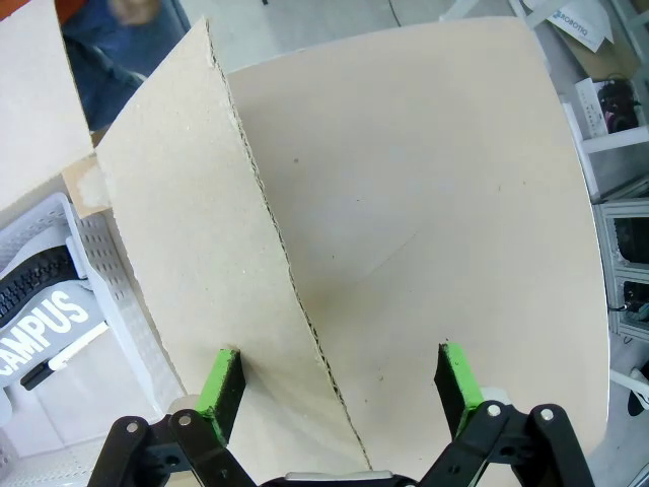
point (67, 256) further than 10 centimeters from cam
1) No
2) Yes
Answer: 2) Yes
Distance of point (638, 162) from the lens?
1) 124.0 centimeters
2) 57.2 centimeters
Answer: 1) 124.0 centimeters
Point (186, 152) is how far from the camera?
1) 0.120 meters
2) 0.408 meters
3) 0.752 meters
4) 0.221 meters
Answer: 1) 0.120 meters
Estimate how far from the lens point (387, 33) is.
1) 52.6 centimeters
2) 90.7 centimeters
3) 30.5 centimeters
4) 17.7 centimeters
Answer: 3) 30.5 centimeters
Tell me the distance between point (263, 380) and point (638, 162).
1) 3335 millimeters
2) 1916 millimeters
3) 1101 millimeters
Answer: 2) 1916 millimeters
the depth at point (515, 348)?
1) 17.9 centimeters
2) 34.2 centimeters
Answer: 2) 34.2 centimeters
